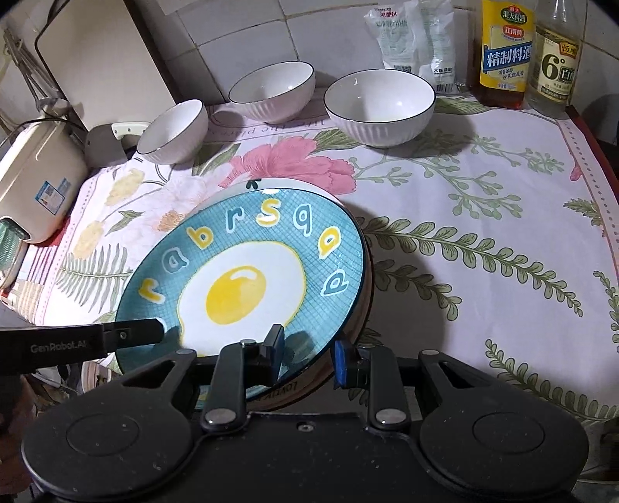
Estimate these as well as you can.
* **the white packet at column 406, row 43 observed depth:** 26.0 cm
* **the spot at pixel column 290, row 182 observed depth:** 22.4 cm
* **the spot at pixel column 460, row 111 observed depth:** 29.2 cm
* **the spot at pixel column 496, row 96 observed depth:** 26.9 cm
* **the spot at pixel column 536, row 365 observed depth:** 16.1 cm
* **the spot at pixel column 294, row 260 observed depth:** 20.7 cm
